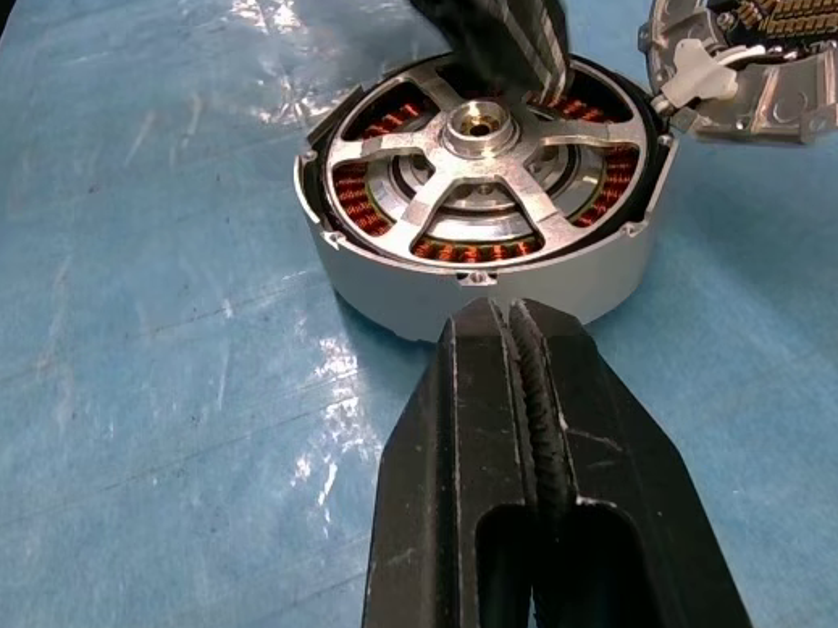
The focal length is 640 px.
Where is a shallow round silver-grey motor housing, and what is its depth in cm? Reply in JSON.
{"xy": [448, 194], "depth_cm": 15.2}
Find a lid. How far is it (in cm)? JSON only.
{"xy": [825, 15], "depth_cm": 13.2}
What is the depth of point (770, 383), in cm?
15.4
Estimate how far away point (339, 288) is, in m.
0.16
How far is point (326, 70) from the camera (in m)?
0.27
